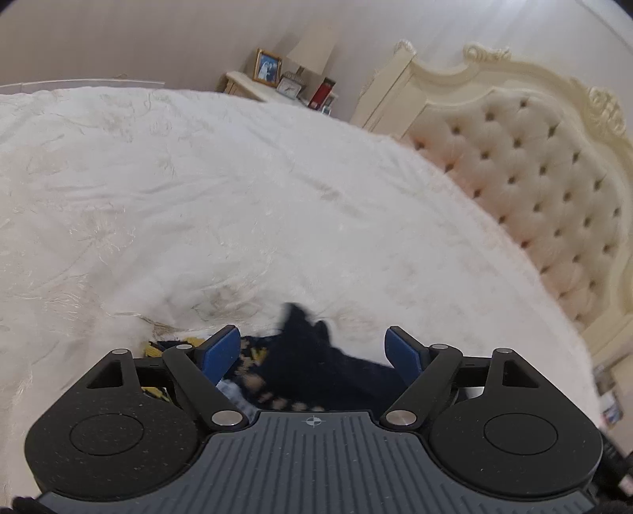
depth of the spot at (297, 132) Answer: 599mm
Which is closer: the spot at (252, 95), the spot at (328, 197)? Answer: the spot at (328, 197)
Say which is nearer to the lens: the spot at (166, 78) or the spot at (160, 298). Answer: the spot at (160, 298)
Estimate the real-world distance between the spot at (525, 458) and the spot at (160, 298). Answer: 253mm
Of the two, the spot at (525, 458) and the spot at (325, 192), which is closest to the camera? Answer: the spot at (525, 458)
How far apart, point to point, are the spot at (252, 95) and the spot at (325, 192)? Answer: 803mm
